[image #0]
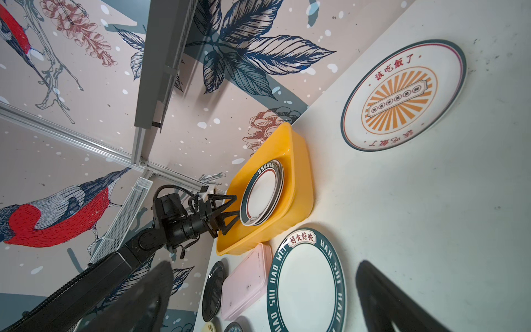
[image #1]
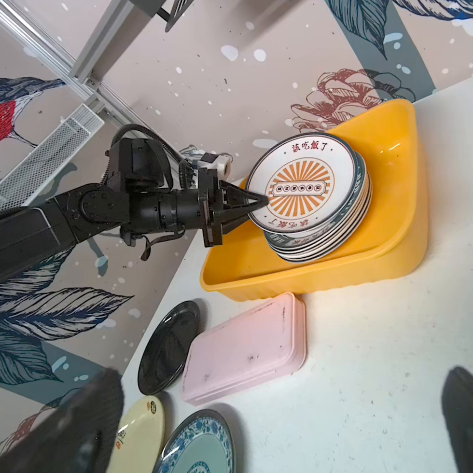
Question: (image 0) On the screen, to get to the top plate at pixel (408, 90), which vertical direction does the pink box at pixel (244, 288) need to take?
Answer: up

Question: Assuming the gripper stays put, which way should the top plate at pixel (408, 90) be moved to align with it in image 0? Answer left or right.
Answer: left

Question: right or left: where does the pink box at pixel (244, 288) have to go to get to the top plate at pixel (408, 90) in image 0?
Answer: right

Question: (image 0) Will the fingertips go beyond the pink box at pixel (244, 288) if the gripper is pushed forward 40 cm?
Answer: yes

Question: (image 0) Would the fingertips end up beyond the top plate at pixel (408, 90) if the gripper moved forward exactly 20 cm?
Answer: no

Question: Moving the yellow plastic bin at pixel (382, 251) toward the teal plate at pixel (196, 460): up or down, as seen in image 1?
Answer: down

